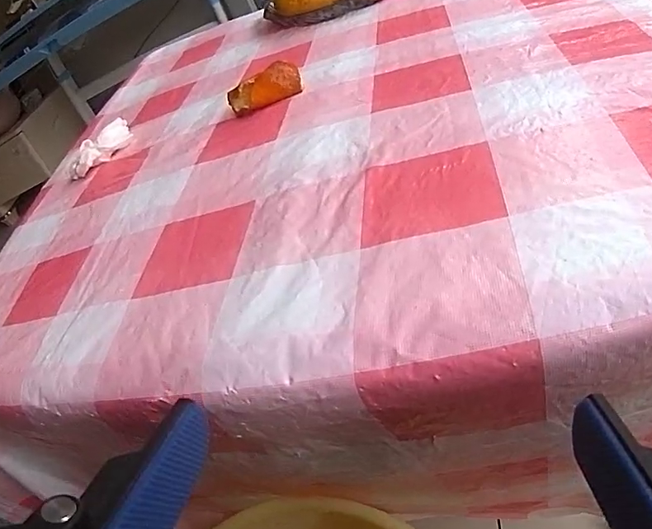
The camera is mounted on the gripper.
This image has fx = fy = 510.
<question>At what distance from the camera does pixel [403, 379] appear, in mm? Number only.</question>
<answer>146</answer>
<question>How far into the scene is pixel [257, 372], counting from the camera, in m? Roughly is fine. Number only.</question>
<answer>0.16</answer>
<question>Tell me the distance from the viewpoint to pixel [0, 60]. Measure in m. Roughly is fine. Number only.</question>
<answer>1.12</answer>
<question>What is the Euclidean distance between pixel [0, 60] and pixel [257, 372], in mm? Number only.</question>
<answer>1440</answer>
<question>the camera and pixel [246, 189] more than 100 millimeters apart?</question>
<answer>Yes.</answer>
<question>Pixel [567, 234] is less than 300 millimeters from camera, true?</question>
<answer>Yes.</answer>
